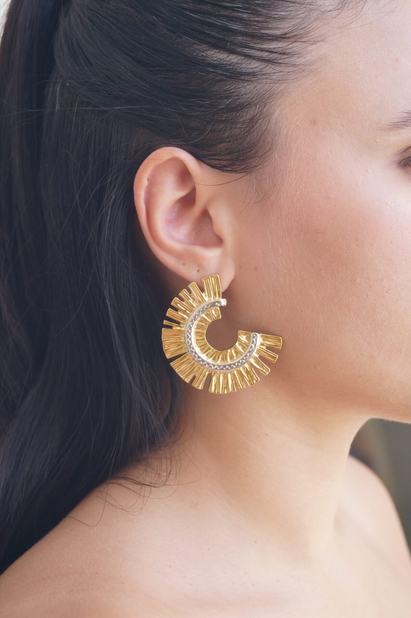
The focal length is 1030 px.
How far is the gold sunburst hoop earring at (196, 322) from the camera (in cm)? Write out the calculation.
Edges: (173, 298), (258, 381)
Actual span ≈ 5.0 cm
Span in pixels = √((258 − 173)² + (381 − 298)²) = 119 px
Depth = focal length × actual span ÷ span in pixels = 1030 × 5.0 ÷ 119 = 43.3 cm
